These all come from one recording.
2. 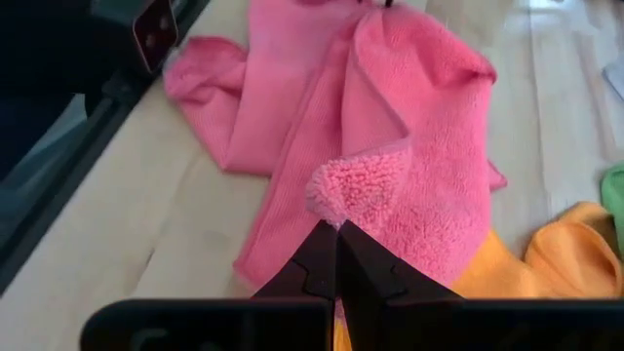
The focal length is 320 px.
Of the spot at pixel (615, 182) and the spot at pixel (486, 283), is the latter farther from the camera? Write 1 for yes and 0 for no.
0

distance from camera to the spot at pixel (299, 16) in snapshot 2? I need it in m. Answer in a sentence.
That's 0.274 metres.

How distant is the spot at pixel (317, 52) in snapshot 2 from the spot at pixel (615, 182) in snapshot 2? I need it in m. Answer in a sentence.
They're about 0.301 metres apart.

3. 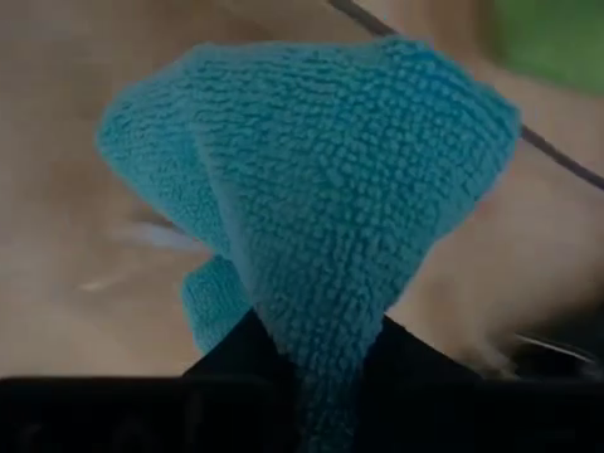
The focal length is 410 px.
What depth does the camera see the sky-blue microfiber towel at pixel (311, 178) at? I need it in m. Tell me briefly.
Around 0.073 metres.

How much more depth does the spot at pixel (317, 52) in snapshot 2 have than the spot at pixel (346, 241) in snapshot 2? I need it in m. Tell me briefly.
Estimated 0.171 metres.

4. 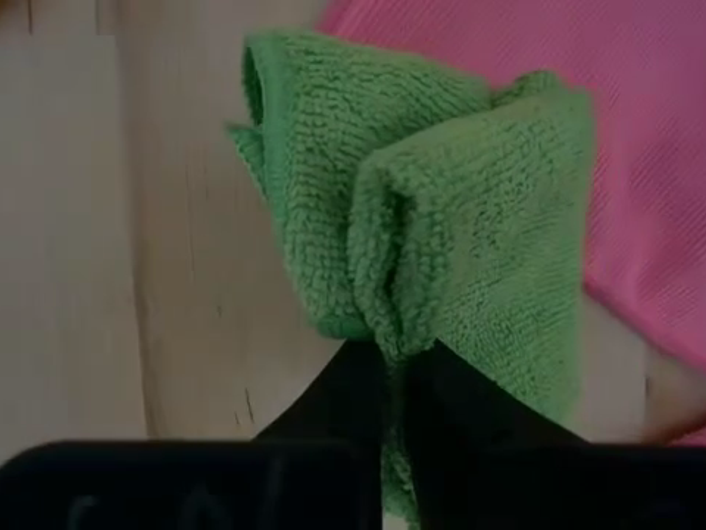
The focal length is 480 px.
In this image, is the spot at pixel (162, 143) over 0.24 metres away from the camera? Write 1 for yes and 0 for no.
0

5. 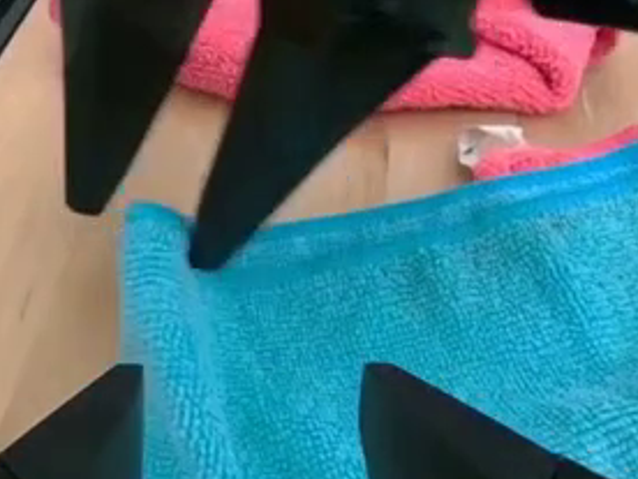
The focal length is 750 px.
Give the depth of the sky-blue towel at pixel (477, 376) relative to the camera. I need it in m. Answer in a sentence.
It's 0.196 metres away.

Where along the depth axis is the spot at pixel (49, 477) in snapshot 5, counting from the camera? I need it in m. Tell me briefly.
Looks like 0.066 metres.

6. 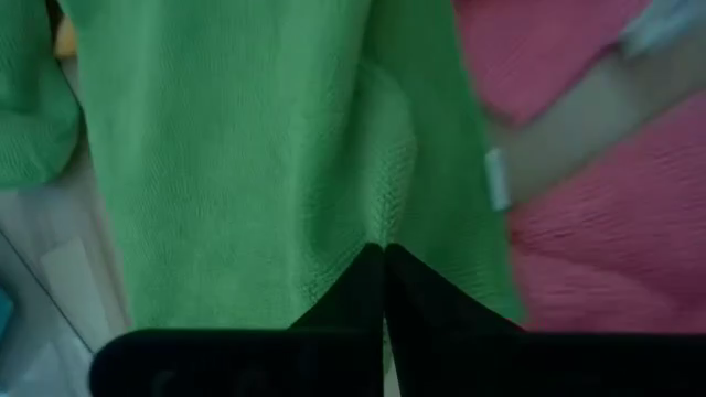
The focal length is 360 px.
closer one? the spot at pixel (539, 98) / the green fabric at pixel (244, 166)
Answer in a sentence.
Pretty sure it's the spot at pixel (539, 98).

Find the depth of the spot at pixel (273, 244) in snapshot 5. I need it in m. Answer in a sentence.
The camera is 0.214 metres from the spot at pixel (273, 244) in snapshot 5.

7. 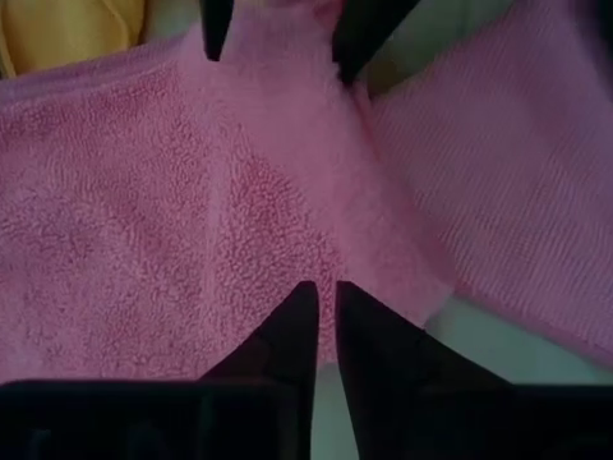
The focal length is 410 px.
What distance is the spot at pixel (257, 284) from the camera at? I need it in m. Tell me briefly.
0.143 metres.

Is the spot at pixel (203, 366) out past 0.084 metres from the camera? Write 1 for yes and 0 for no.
1

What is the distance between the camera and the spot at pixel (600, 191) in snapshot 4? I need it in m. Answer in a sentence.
I'd estimate 0.160 metres.

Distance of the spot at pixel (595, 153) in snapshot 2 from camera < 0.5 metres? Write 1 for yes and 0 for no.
1

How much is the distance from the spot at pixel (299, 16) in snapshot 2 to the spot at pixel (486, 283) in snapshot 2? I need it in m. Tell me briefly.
Looks like 0.254 metres.

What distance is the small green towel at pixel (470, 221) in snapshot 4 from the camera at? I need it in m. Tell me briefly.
About 0.094 metres from the camera.

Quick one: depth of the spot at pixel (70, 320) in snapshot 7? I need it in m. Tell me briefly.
Looks like 0.153 metres.

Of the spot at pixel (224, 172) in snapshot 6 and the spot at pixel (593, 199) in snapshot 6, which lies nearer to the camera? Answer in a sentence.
That's the spot at pixel (593, 199) in snapshot 6.

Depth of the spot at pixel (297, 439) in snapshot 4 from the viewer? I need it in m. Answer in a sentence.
It's about 0.057 metres away.

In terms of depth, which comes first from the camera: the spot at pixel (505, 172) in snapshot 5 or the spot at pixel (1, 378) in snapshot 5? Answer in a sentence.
Pretty sure it's the spot at pixel (1, 378) in snapshot 5.

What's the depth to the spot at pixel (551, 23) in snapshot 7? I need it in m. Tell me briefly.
Depth: 0.160 metres.

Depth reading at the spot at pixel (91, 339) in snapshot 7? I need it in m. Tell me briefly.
Roughly 0.150 metres from the viewpoint.

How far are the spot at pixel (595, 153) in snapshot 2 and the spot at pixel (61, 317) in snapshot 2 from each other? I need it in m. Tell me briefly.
Straight line: 0.451 metres.

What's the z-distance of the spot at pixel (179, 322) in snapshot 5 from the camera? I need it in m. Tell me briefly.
0.169 metres, roughly.

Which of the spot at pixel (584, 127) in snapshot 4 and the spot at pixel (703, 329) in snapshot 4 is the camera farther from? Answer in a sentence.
The spot at pixel (703, 329) in snapshot 4, it's more distant.

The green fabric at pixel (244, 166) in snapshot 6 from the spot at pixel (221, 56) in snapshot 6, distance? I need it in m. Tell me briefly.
Looks like 0.050 metres.

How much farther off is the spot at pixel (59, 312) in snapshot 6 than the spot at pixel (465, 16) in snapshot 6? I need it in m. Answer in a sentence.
The spot at pixel (59, 312) in snapshot 6 is 0.091 metres farther back.

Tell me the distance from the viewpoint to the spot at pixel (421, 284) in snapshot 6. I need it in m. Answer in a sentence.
It's about 0.077 metres away.

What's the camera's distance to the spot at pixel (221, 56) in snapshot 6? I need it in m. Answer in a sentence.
It's 0.160 metres away.

